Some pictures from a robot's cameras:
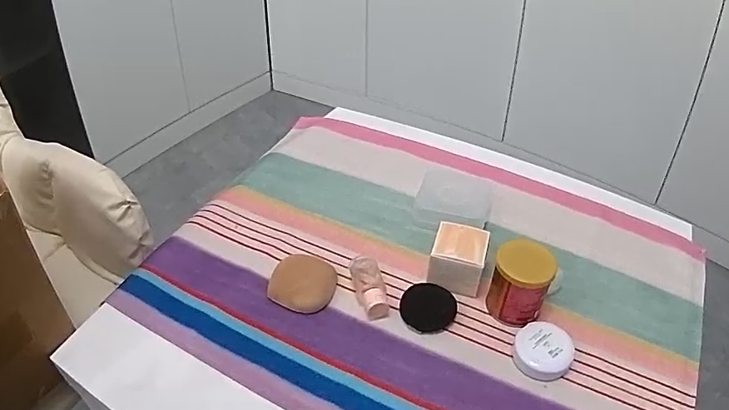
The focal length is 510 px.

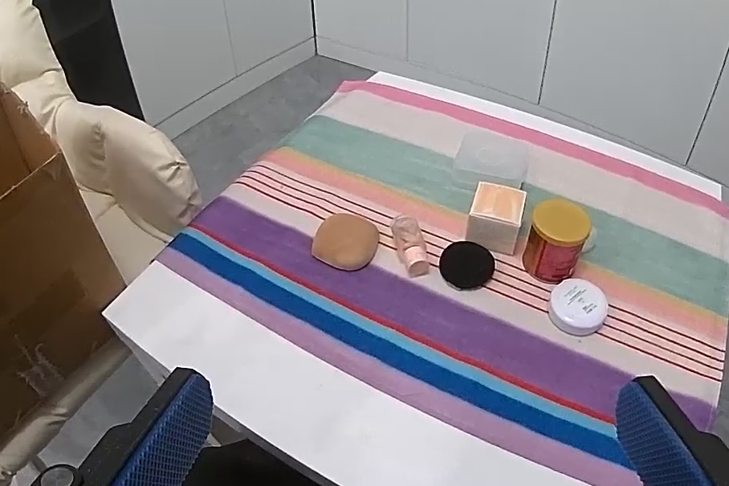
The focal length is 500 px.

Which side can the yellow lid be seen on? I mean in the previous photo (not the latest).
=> right
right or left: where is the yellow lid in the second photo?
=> right
